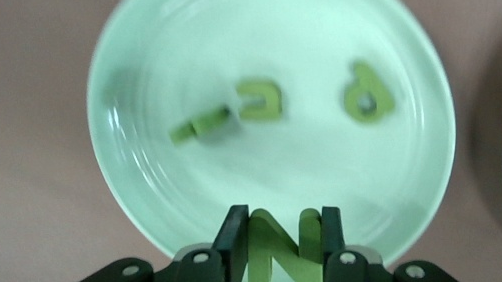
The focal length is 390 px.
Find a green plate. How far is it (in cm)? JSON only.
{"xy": [279, 14], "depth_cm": 20.6}
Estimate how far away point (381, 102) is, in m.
0.20
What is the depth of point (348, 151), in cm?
22.3
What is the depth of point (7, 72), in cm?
24.8
